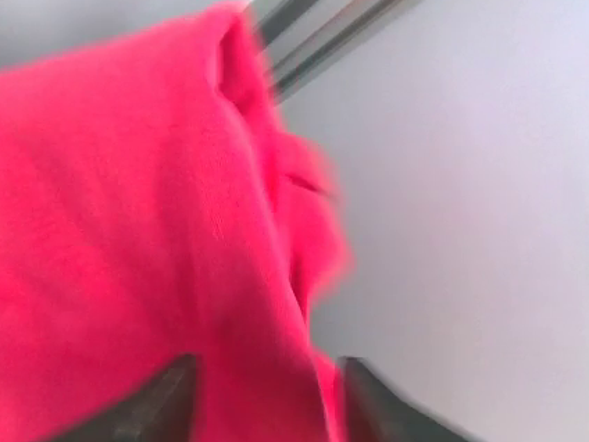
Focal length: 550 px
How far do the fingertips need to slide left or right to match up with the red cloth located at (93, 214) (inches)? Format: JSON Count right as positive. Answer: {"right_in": -1.8}
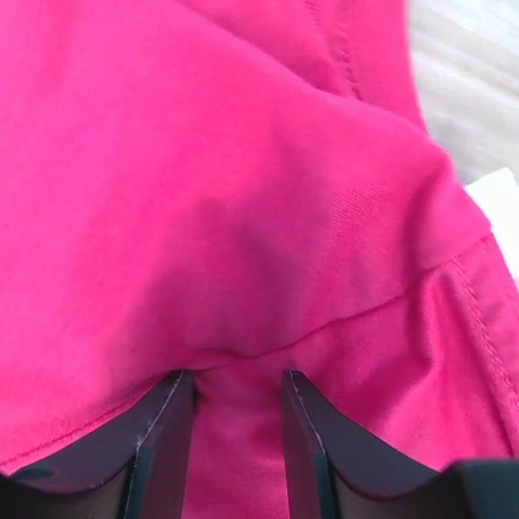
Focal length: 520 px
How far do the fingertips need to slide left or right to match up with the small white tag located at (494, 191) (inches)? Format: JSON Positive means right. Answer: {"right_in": 3.1}
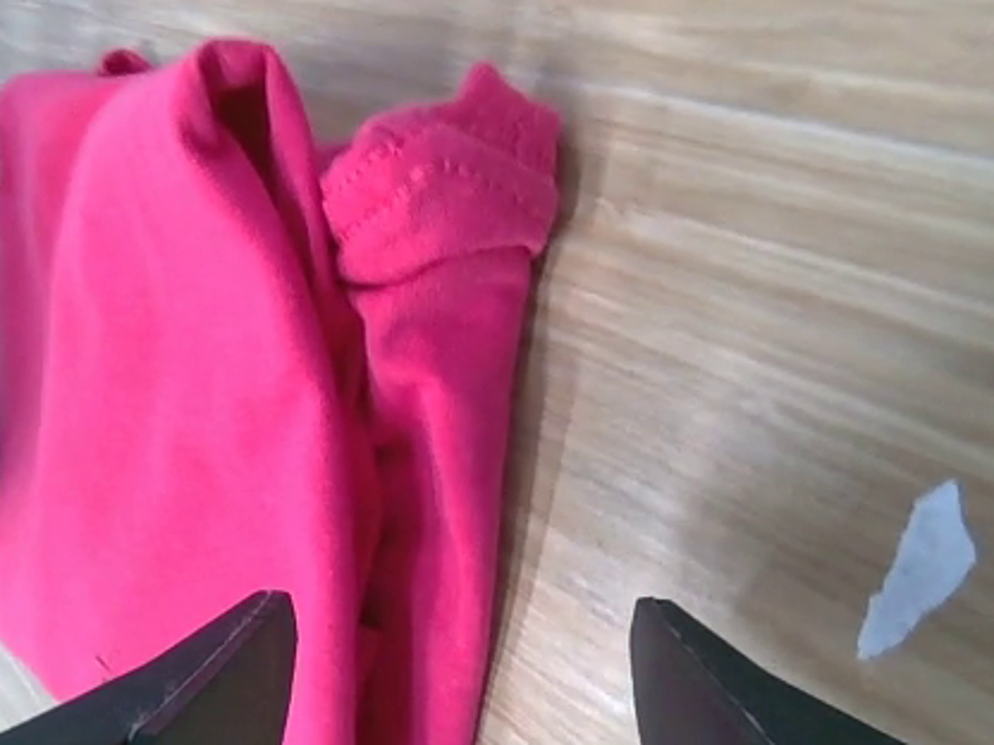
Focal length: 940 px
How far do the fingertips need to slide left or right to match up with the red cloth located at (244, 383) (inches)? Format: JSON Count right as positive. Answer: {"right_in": -1.6}
